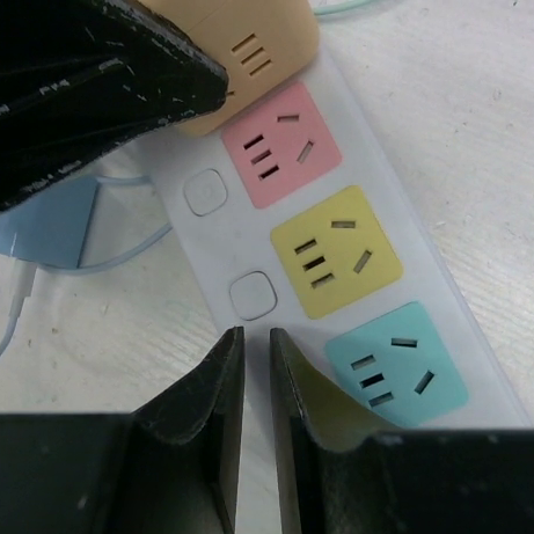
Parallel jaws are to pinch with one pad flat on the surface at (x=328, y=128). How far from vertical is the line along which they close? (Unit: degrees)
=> 8
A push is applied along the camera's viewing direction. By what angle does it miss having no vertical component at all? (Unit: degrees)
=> 74
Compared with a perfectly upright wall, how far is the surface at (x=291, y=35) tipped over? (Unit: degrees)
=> 11
